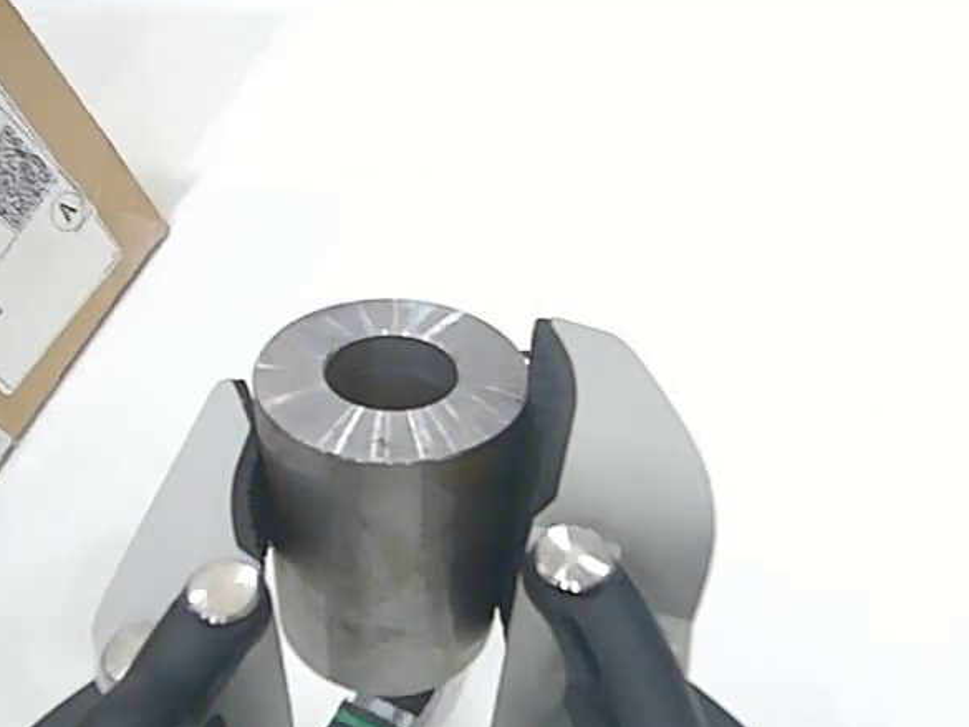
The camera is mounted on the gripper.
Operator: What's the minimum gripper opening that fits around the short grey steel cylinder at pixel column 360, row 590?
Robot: roughly 3.2 centimeters
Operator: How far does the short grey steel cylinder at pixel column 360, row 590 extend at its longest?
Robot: roughly 5.6 centimeters
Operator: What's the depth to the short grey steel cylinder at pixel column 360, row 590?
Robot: roughly 10.8 centimeters
